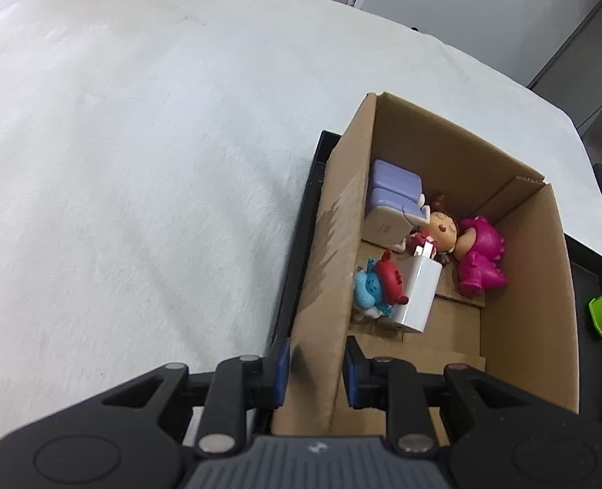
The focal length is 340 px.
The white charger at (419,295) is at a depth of 19.6 cm.
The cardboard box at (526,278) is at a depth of 20.9 cm.
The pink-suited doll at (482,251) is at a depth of 23.5 cm.
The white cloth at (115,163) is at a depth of 24.5 cm.
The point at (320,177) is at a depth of 26.2 cm.
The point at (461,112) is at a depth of 39.3 cm.
